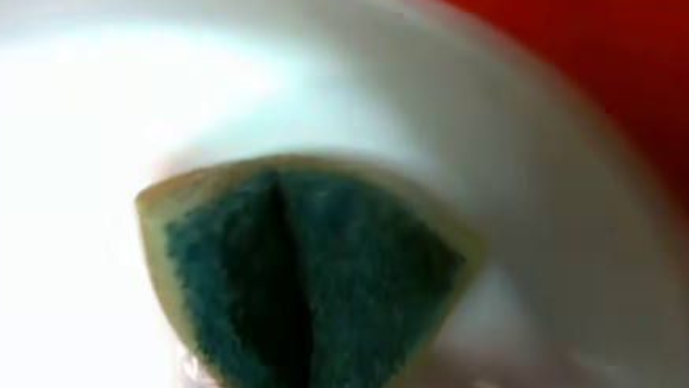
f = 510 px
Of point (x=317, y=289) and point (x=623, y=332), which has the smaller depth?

point (x=317, y=289)

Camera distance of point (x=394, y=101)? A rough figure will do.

around 9 centimetres

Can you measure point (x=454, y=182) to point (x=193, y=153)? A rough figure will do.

around 4 centimetres

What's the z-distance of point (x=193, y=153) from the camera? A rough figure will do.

around 8 centimetres

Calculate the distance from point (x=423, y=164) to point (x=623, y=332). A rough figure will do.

around 5 centimetres

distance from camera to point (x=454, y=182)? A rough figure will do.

around 9 centimetres

